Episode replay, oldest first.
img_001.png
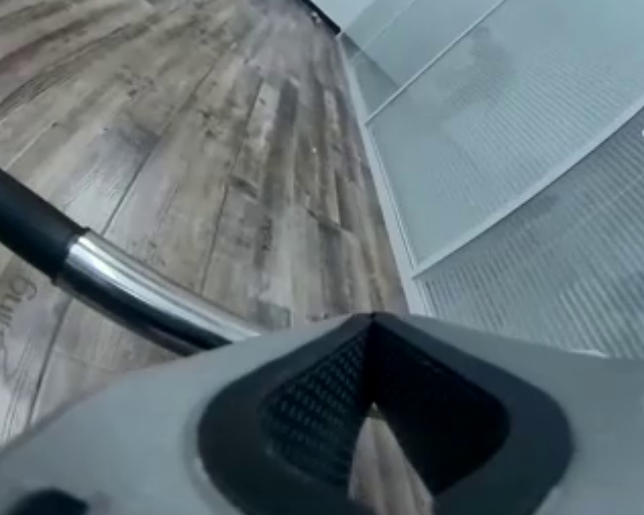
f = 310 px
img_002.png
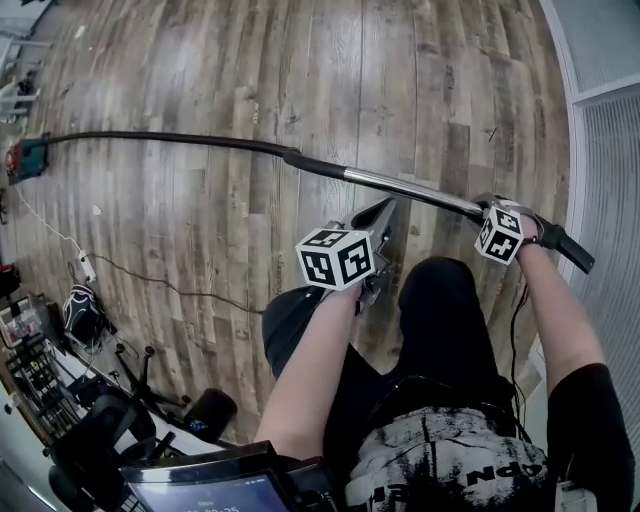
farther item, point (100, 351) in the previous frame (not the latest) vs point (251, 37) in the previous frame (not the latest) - Point (251, 37) in the previous frame (not the latest)
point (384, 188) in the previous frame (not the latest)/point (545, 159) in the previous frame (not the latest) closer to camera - Point (545, 159) in the previous frame (not the latest)
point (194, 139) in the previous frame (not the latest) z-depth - 73.8cm
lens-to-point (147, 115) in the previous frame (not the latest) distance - 65.4cm
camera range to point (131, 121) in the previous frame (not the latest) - 61.4cm
